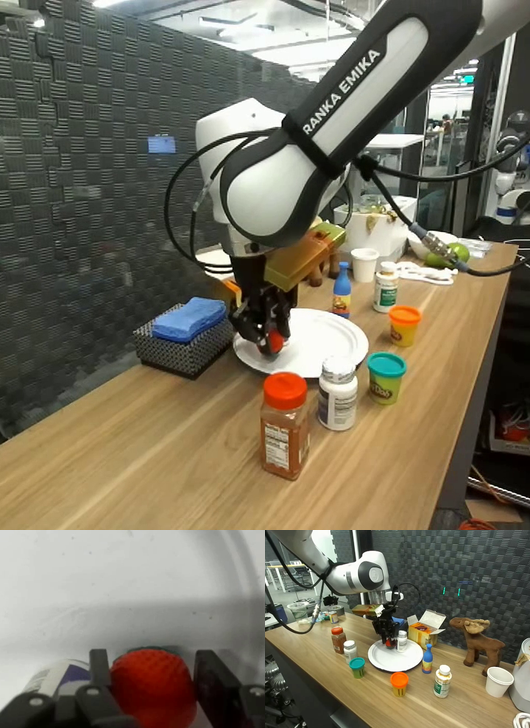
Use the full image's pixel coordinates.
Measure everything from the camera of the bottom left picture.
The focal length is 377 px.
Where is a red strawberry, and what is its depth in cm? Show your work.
Location: (154, 692)
Opposite edges: (125, 653), (188, 726)
Size in pixels = √((188 - 125)² + (726 - 653)²) = 96 px
Physical size ≈ 4.1 cm
Distance from the camera = focal length · physical size / size in pixels = 377 · 4.1 / 96 = 16.1 cm
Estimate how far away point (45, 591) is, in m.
0.195
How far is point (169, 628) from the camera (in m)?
0.188
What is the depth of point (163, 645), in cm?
19.1
